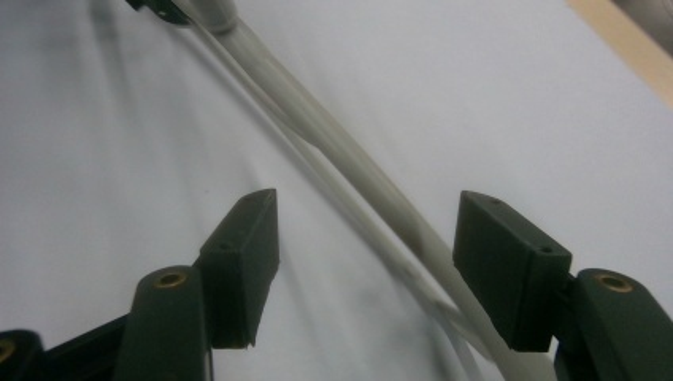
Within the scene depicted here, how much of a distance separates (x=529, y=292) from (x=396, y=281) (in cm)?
13.1

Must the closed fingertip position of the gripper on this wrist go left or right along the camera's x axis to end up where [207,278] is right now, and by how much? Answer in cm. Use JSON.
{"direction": "left", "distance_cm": 3.5}

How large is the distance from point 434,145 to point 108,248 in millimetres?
216

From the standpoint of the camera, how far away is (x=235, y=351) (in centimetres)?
17.6

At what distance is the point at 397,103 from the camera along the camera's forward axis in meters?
0.26

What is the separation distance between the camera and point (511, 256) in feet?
0.26

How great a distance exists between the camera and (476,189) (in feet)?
0.78

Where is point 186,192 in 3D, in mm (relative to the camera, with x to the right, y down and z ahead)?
(-91, 2, 210)

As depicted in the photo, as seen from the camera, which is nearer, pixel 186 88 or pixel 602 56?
pixel 186 88

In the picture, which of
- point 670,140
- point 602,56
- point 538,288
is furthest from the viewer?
point 602,56

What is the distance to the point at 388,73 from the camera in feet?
0.91

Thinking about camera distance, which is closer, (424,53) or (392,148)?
(392,148)

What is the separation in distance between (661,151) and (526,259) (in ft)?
1.00

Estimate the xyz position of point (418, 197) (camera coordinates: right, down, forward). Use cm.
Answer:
(5.5, 0.5, 23.0)

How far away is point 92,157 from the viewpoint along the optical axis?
8.32 inches

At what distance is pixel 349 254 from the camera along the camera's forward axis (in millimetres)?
206

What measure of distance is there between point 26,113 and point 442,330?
289mm

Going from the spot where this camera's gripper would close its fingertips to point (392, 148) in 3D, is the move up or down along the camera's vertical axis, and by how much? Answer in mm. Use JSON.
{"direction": "up", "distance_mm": 36}

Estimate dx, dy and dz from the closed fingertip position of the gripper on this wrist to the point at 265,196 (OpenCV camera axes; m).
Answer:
(-0.029, -0.005, -0.012)

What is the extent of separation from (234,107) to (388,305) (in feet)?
0.55

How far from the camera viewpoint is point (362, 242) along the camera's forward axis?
21.1 cm

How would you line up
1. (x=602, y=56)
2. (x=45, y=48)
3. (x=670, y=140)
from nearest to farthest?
(x=45, y=48)
(x=670, y=140)
(x=602, y=56)

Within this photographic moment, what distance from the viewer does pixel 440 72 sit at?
28.6 cm

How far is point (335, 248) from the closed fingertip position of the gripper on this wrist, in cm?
9.9

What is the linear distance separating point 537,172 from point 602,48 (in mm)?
182

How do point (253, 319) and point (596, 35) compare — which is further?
point (596, 35)

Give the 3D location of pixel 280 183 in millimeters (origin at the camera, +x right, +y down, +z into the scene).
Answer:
(-36, -4, 221)
